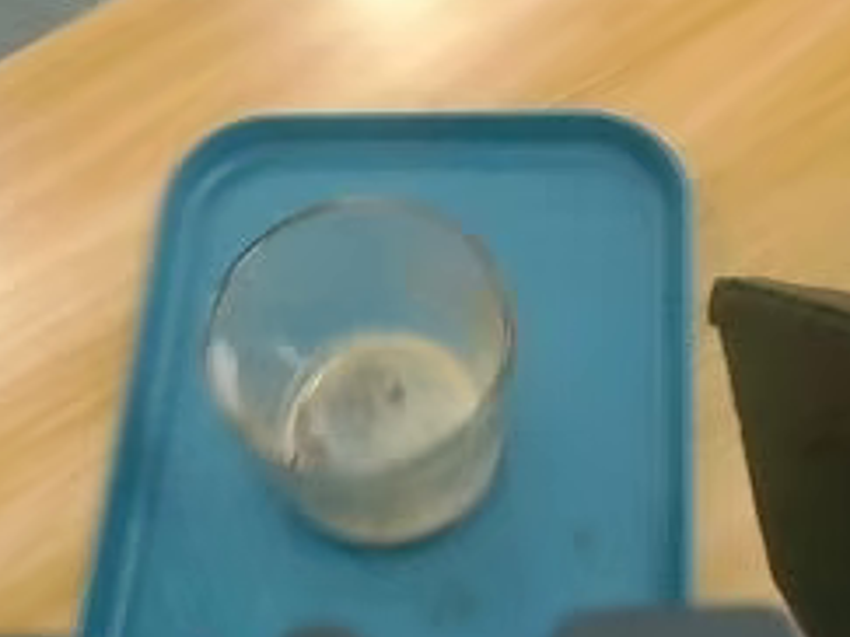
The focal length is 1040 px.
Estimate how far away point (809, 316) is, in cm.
9.9
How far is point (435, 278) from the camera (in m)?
0.324
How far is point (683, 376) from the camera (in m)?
0.298
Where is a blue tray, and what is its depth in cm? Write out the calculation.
Position in the image: (211, 572)
Opposite edges: (124, 415), (687, 407)
Size in the image = sqrt((687 - 124)^2 + (415 - 407)^2) = 563 px
Physical size: about 16.9 cm
Depth = focal length * physical size / size in the image = 1040 * 16.9 / 563 = 31.2 cm
